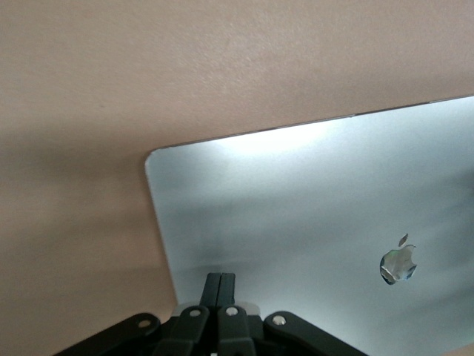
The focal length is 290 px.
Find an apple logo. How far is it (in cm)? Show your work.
Pixel: (398, 264)
Endpoints: (383, 279), (413, 250)
Size in pixels = sqrt((413 - 383)^2 + (279 - 250)^2) = 42 px
Real size: about 3.1 cm
Depth = focal length * real size / size in pixels = 290 * 3.1 / 42 = 21.4 cm
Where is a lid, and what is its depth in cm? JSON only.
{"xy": [311, 200], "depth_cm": 17.9}
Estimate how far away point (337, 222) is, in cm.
18.7
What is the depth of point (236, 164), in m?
0.163
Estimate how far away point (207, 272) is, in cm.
17.5
